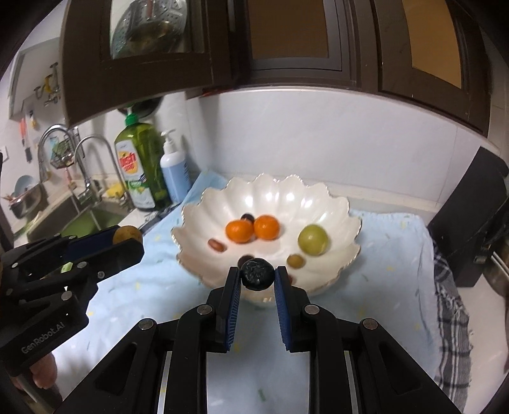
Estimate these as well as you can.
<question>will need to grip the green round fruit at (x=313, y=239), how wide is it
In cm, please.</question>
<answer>I'd say 4.7 cm.</answer>
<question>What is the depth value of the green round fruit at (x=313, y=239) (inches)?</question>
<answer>Looks like 11.0 in.</answer>
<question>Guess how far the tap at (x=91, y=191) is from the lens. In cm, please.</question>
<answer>Estimated at 55.6 cm.</answer>
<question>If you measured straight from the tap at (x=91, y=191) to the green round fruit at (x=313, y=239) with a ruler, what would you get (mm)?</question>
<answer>I get 794 mm.</answer>
